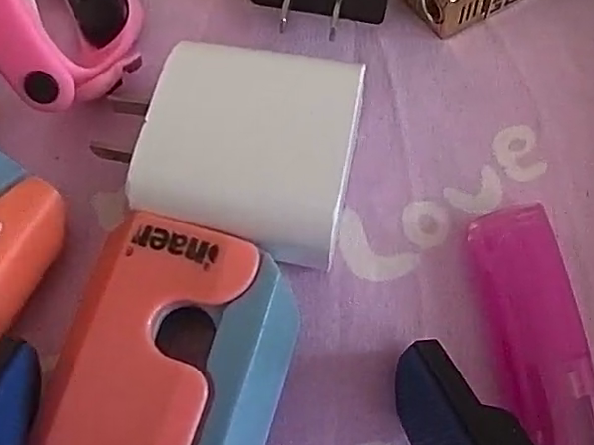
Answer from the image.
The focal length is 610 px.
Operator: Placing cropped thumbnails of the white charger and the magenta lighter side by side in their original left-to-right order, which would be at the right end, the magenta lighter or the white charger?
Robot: the magenta lighter
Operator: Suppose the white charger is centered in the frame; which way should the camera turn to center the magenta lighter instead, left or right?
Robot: right
